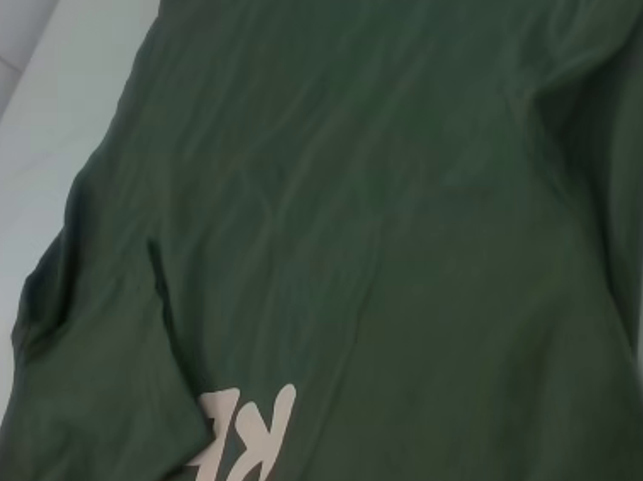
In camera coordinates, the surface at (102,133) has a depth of 74.2 cm.
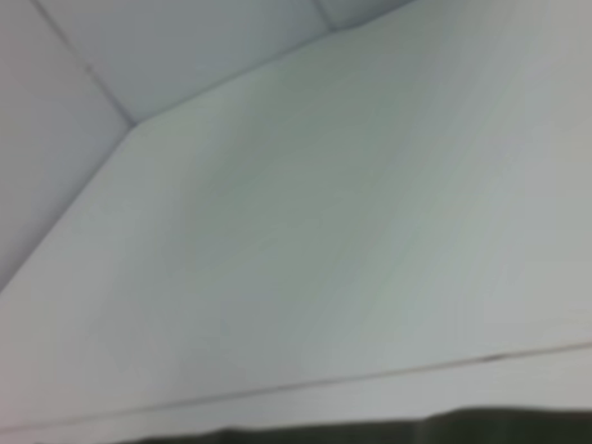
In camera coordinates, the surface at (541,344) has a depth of 40.1 cm.
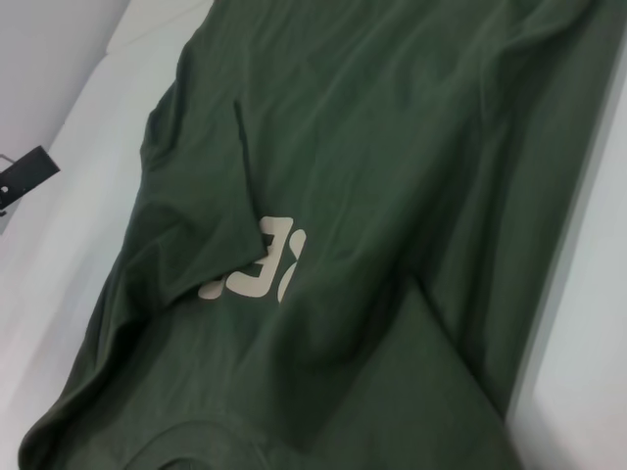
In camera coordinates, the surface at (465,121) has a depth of 28.6 cm.
